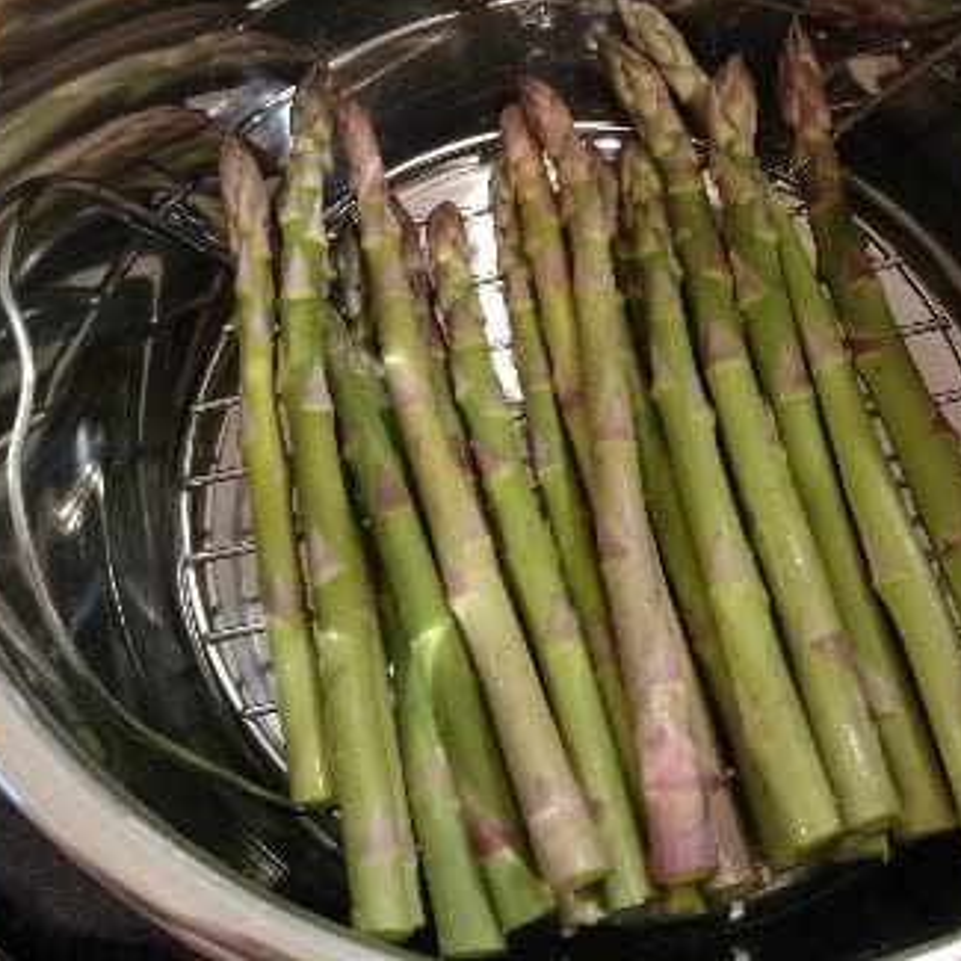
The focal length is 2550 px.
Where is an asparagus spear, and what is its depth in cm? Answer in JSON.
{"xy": [338, 560], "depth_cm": 46.2}
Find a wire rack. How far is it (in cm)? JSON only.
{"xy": [468, 184], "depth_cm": 55.6}
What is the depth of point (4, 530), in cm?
45.3
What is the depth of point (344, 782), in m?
0.45
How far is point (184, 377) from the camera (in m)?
0.53
